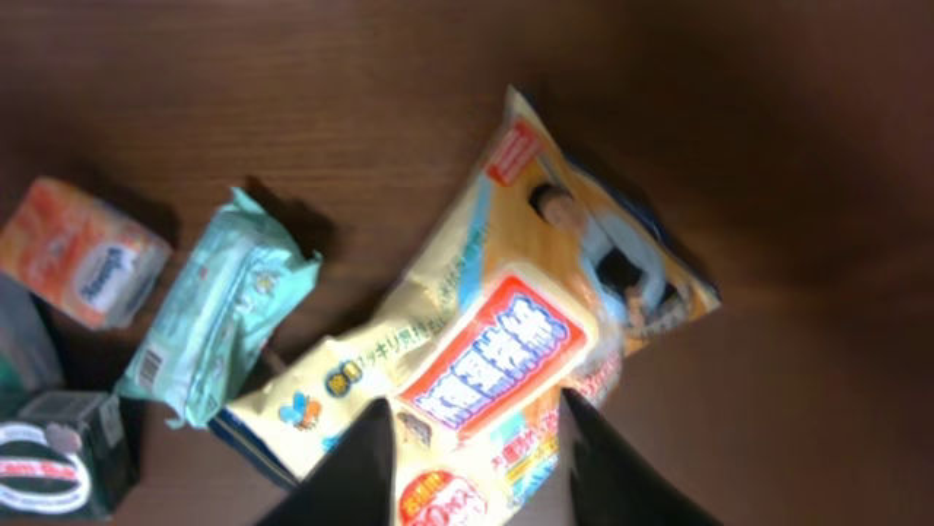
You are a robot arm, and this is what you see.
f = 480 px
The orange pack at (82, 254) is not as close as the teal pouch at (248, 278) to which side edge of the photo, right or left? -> right
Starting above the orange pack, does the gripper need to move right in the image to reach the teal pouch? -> yes
